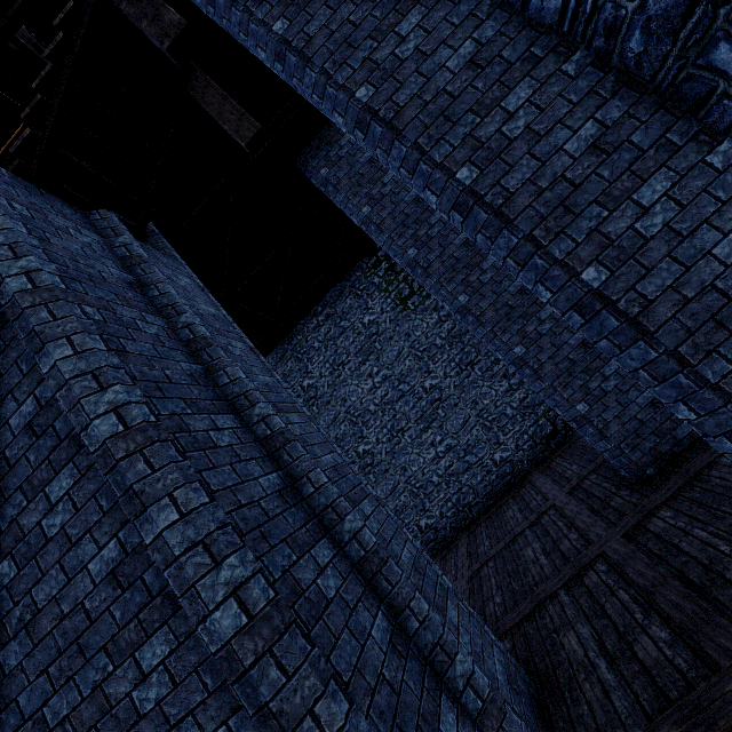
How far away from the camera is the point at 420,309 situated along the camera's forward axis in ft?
45.7

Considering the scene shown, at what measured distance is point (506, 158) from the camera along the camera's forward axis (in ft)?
11.3

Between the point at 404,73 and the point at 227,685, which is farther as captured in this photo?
the point at 404,73

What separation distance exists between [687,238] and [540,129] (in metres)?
1.58

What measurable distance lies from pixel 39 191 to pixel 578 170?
5.70 m

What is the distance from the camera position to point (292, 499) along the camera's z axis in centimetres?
339

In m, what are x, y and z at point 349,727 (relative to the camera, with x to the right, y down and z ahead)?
(-0.09, 2.02, 2.04)

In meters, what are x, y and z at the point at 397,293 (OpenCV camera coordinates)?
(1.22, -2.82, 14.23)

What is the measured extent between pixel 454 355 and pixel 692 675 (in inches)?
421

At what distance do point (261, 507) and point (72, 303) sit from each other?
7.54 ft

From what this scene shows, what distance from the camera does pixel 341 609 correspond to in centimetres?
276

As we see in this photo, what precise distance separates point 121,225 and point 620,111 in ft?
19.0

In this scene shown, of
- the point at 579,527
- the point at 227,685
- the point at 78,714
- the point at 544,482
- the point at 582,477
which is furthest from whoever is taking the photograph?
the point at 544,482

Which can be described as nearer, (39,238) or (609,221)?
(609,221)

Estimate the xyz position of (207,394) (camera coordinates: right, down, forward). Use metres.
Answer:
(-1.58, 0.28, 3.64)

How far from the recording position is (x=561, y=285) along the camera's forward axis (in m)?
3.28

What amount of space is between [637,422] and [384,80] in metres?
6.61

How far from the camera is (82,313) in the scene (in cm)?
304

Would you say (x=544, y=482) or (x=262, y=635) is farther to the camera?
(x=544, y=482)

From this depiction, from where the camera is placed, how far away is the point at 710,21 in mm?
2551

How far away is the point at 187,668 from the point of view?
2.54m

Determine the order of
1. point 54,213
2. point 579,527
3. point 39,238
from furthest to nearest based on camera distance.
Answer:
point 579,527 → point 54,213 → point 39,238

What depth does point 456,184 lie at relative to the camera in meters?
3.57
